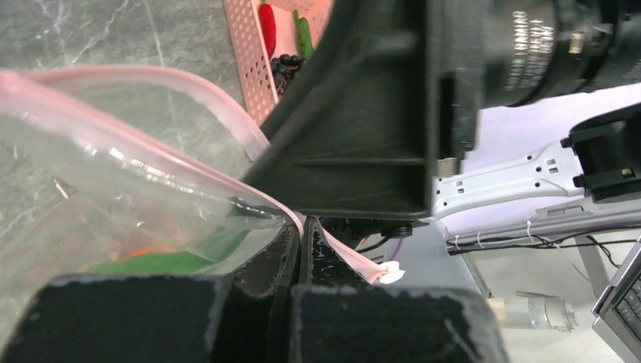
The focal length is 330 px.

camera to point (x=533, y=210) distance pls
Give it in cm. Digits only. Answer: 70.6
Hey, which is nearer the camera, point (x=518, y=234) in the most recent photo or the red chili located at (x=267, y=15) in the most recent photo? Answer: red chili located at (x=267, y=15) in the most recent photo
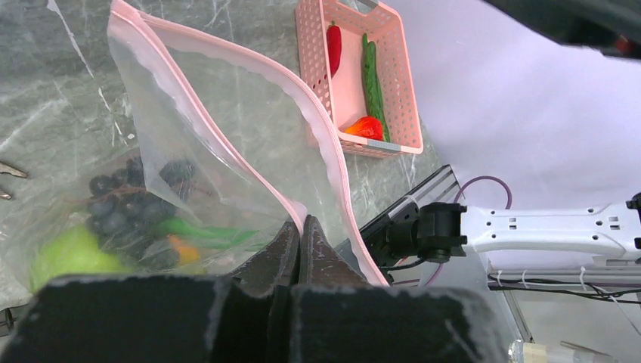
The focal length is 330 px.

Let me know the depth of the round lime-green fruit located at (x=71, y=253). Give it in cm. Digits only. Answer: 31.8
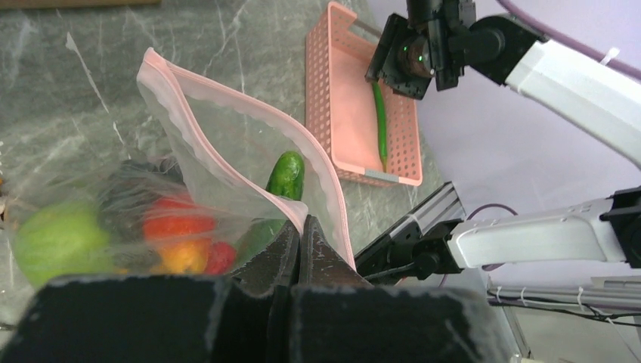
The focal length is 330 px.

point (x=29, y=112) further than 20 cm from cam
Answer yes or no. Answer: yes
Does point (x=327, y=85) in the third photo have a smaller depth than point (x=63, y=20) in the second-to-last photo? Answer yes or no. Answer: no
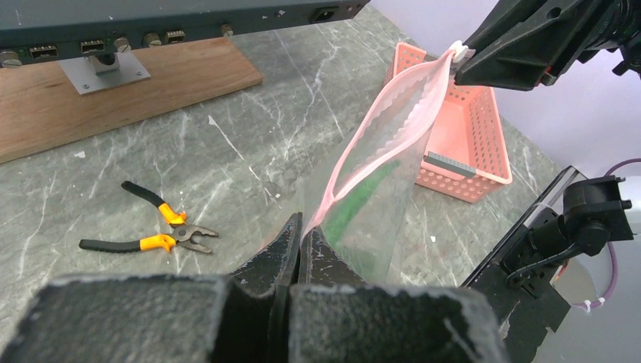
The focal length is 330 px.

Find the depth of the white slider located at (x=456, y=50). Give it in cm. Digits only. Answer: 25.9
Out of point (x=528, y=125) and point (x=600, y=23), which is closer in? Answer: point (x=600, y=23)
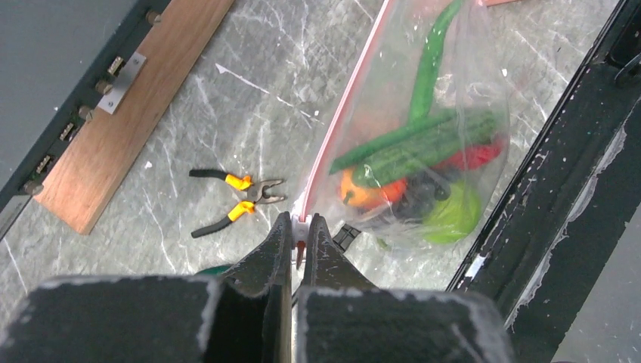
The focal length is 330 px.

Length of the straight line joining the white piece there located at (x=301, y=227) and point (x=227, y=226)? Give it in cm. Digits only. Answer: 33.3
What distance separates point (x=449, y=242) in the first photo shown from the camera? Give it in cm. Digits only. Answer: 81.3
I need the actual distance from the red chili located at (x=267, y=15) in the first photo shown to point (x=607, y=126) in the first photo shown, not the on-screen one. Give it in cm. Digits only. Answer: 50.8
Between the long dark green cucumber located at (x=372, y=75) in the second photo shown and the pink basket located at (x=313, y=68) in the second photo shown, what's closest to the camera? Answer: pink basket
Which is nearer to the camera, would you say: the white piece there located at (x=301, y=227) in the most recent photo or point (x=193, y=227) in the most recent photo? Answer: white piece there located at (x=301, y=227) in the most recent photo
